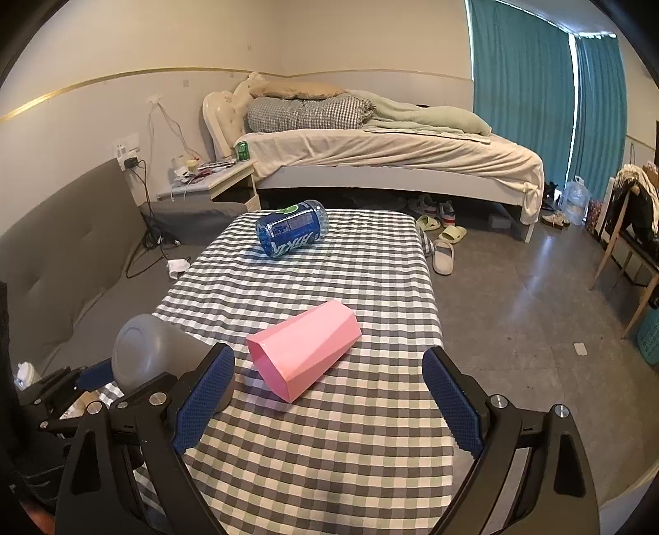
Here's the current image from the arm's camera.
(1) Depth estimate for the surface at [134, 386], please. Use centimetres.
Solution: Roughly 11.7 centimetres from the viewpoint.
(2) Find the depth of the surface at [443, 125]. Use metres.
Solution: 1.479 metres or so.
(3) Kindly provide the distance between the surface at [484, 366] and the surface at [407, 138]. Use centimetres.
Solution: Roughly 115.9 centimetres in a straight line.
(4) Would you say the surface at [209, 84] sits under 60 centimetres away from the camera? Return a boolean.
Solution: false
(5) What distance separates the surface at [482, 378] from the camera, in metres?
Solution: 0.703 metres, roughly.
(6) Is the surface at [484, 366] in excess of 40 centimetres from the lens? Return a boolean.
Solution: true
